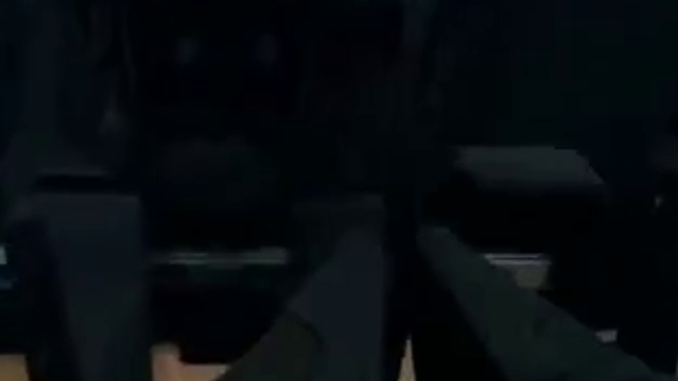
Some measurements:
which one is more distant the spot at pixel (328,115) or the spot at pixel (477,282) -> spot at pixel (328,115)
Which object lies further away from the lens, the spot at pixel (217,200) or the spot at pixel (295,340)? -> spot at pixel (217,200)
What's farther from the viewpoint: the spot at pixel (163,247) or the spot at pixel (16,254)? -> spot at pixel (163,247)
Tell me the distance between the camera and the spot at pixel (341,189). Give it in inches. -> 7.0
